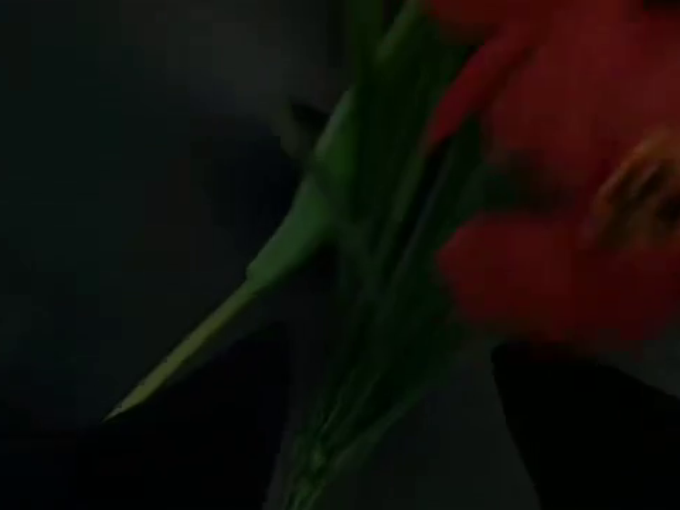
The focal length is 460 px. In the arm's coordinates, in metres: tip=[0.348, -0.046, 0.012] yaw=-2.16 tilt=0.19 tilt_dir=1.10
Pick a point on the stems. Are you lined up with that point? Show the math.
Stems: pixel (349, 383)
Going straight down, the gripper lands at: (398, 328)
Error right in the image: about -0.012 m
Error up in the image: about -0.018 m
Image right, in the arm's axes = (cos(yaw), sin(yaw)) = (cos(-2.16), sin(-2.16)) = (-0.556, -0.831)
Image up, in the arm's axes = (-sin(yaw), cos(yaw)) = (0.831, -0.556)
Move = error right * image right + error up * image up = -0.012 * (-0.556, -0.831) + (-0.018) * (0.831, -0.556) = (-0.008, 0.020) m
Goal = tip + move = (0.348, -0.046) + (-0.008, 0.020) = (0.340, -0.026) m
Length of the move = sqrt((-0.008)^2 + 0.020^2) = 0.022 m
Lined up (within 0.02 m)? 0.022 >= 0.02, so no
